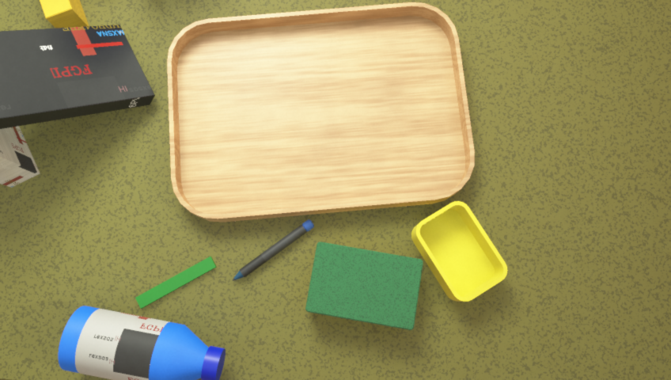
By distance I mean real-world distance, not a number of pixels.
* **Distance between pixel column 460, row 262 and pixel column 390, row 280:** 0.08 m
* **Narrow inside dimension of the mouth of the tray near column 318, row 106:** 0.20 m
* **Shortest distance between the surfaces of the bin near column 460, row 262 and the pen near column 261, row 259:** 0.10 m
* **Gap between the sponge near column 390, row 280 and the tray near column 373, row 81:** 0.03 m
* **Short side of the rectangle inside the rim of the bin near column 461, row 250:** 0.05 m
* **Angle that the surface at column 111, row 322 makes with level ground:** 48 deg
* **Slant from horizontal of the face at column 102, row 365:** 31 deg
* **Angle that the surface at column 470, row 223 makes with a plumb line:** 2 deg
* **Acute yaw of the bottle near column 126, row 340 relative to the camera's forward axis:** 80 deg
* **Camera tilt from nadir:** 11 deg
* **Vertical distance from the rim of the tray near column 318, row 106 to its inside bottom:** 0.02 m
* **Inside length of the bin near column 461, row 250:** 0.08 m
